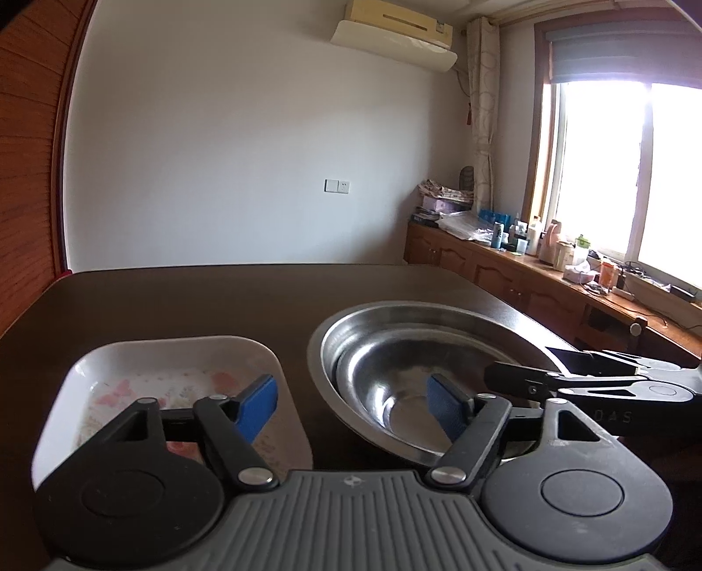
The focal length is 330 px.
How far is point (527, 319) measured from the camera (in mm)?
406

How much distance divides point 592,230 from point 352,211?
59.03 inches

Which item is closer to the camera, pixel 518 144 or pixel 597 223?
pixel 597 223

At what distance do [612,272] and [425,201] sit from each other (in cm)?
132.6

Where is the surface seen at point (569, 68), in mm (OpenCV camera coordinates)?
(1277, -1411, 1241)

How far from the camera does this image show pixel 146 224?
66.79 inches

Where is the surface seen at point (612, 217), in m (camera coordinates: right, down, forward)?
(1.342, -0.460, 1.276)

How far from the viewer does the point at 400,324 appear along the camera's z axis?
0.719ft

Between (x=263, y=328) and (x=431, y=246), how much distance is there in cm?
184.6

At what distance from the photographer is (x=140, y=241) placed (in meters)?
1.720

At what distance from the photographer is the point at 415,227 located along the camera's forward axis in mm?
2173

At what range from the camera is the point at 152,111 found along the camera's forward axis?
1.437 metres

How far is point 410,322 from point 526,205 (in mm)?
1849

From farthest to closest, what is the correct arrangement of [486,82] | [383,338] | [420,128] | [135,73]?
[420,128]
[486,82]
[135,73]
[383,338]

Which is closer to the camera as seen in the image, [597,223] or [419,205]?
[597,223]

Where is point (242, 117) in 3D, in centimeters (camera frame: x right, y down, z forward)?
(-67.7, -112.8, 165.5)

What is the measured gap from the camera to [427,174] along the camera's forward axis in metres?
2.161

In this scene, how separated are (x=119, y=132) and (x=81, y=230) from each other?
26.64 inches

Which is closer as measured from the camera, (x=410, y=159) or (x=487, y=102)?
(x=487, y=102)

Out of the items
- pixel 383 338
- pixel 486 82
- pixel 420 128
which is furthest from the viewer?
pixel 420 128

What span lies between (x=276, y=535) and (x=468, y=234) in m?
1.822

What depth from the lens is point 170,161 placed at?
1.611 m

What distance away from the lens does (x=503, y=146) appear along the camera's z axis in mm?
1778
